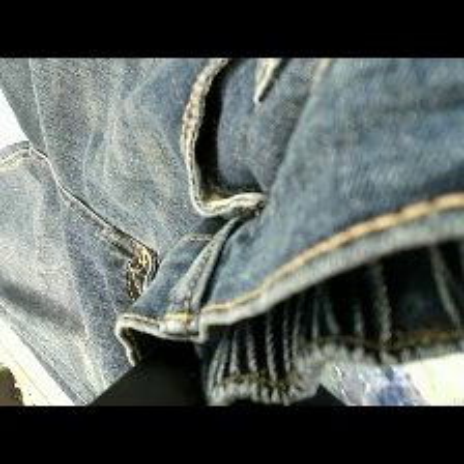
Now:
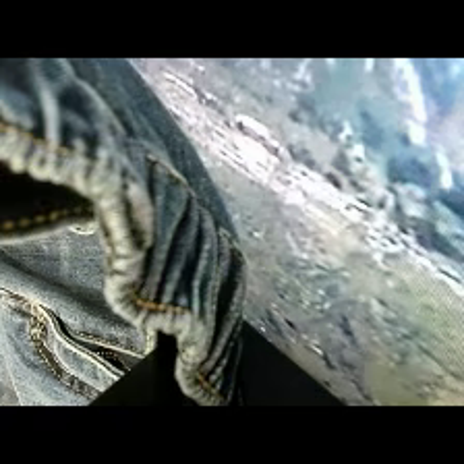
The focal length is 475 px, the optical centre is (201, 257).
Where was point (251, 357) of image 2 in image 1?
on the gripper
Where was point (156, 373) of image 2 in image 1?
on the gripper
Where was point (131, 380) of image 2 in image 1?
on the gripper
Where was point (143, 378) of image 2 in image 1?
on the gripper
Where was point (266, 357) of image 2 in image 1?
on the gripper
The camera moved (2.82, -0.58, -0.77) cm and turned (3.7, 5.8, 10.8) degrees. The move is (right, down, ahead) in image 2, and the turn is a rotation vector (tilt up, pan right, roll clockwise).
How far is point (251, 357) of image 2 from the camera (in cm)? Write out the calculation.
Match in image 1: it moves with the camera, so can't triangulate
Depth ~ 14.8 cm
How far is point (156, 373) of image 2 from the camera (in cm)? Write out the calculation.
Match in image 1: it moves with the camera, so can't triangulate
Depth ~ 13.3 cm
